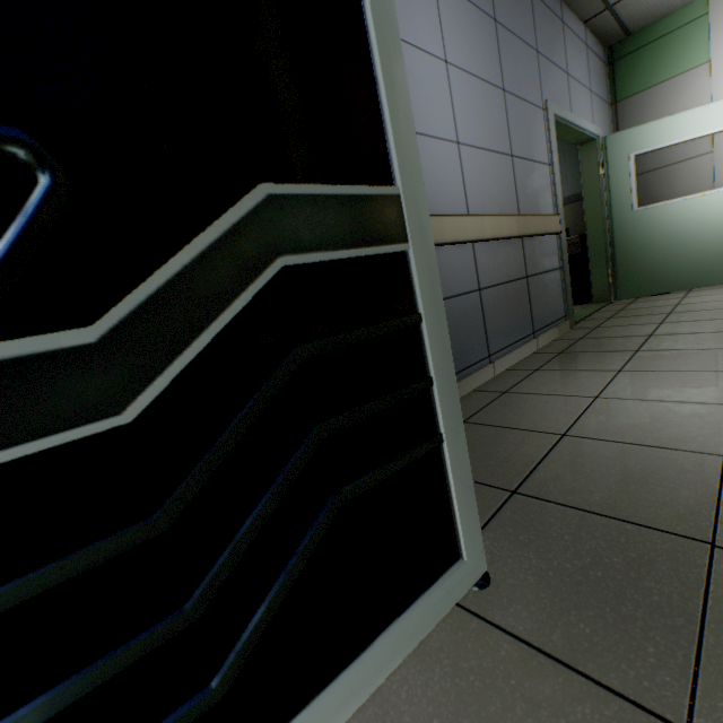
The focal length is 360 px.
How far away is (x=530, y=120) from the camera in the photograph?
10.5ft

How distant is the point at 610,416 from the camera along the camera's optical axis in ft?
5.49

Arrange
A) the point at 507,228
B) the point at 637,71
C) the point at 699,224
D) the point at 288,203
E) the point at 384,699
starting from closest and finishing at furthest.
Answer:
the point at 288,203 < the point at 384,699 < the point at 507,228 < the point at 699,224 < the point at 637,71

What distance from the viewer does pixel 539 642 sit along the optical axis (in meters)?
0.75

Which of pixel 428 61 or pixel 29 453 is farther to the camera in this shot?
pixel 428 61

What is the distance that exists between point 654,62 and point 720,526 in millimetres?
6175

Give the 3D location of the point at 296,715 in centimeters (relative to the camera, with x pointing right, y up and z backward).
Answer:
(-11, -61, -62)

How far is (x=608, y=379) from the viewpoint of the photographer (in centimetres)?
214

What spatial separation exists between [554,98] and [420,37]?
2205mm

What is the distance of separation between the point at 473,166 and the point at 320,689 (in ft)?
9.37

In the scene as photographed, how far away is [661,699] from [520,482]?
0.71 m

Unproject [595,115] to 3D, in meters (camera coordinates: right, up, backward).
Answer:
(2.92, 3.06, -4.50)

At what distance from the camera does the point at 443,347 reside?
822 mm

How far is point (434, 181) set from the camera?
2.23 m

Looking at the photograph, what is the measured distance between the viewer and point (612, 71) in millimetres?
4844

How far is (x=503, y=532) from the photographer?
1.08m

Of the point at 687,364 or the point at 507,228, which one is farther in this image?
the point at 507,228

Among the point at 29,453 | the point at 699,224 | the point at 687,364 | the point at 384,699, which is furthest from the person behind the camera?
the point at 699,224

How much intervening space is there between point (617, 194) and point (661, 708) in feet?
17.9

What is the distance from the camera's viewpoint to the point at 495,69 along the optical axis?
276cm

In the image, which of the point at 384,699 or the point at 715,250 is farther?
the point at 715,250

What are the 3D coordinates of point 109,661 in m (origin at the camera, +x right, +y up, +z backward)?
(-0.32, -0.37, -0.45)

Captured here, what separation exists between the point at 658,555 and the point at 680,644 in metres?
0.25
